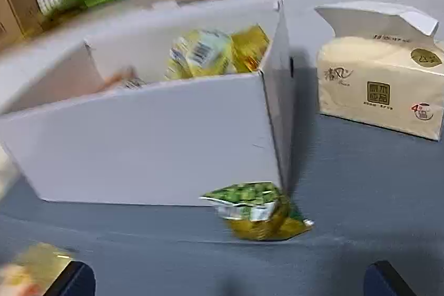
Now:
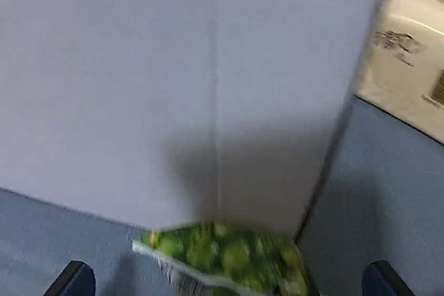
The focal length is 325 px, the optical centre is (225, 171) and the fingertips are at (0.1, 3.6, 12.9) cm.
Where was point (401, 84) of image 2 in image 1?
[349, 99]
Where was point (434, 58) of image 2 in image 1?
[359, 76]
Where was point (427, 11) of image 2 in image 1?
[351, 47]
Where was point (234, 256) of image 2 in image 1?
[247, 193]
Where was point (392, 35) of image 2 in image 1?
[332, 71]
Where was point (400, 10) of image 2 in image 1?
[331, 53]
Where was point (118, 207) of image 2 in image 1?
[185, 196]
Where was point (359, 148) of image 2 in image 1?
[330, 147]
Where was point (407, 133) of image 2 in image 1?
[365, 129]
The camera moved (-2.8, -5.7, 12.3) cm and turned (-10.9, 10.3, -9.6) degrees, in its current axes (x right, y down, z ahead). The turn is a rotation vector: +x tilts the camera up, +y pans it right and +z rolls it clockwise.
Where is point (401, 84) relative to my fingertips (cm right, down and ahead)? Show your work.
In image 1: (349, 99)
Lens distortion: too large to triangulate
Depth by eye: about 18.0 cm
Right of the camera: about 11.3 cm
Down from the camera: about -5.6 cm
Offset = (right, down, depth) - fingertips = (11.3, -5.6, 18.0) - (0.1, 3.6, 12.9) = (11.2, -9.2, 5.1) cm
Is that point where the fingertips would close? no
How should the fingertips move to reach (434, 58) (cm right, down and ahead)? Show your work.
In image 1: (359, 76)
Lens distortion: too large to triangulate
Depth by eye: about 15.4 cm
Right of the camera: about 12.4 cm
Down from the camera: about -6.7 cm
Offset = (right, down, depth) - fingertips = (12.4, -6.7, 15.4) - (0.1, 3.6, 12.9) = (12.3, -10.3, 2.5) cm
Is that point where the fingertips would close? no
